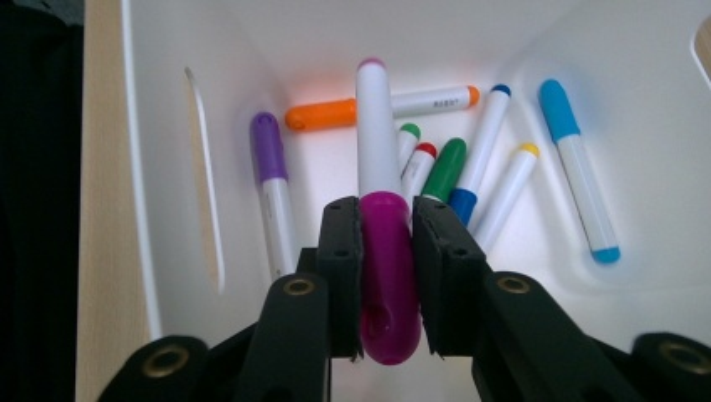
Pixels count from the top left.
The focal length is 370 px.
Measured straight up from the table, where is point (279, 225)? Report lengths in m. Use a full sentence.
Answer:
Relative to the table, the height of point (279, 225) is 0.017 m.
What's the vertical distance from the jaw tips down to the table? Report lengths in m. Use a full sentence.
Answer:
The fingertips are 0.117 m off the table.
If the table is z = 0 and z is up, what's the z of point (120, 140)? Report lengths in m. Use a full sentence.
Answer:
Measured up from the table, point (120, 140) is at 0.000 m.
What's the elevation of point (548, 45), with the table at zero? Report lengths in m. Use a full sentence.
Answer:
Relative to the table, the height of point (548, 45) is 0.032 m.
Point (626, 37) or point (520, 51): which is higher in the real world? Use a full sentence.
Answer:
Of point (626, 37) and point (520, 51), point (626, 37) is higher.
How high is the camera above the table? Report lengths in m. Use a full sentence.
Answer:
The lens's height over the table is 0.225 m.
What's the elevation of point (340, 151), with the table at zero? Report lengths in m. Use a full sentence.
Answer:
Point (340, 151) is 0.000 m above the table.
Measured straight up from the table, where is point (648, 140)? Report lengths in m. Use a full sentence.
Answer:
Point (648, 140) is 0.045 m above the table.
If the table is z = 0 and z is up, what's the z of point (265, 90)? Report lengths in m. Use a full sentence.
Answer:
Relative to the table, the height of point (265, 90) is 0.025 m.
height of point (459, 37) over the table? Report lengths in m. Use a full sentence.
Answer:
Relative to the table, the height of point (459, 37) is 0.043 m.
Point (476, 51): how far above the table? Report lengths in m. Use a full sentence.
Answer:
Point (476, 51) is 0.029 m above the table.
